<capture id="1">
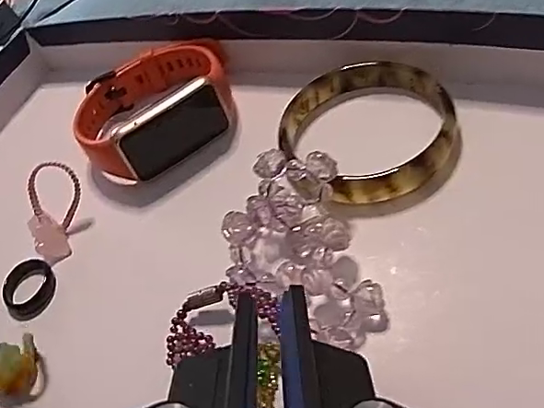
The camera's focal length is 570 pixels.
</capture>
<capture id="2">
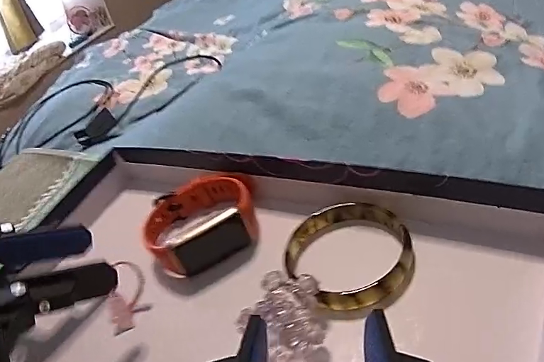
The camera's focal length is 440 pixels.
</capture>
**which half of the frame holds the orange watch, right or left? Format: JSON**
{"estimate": "left"}

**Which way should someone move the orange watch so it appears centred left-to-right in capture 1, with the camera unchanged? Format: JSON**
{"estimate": "right"}

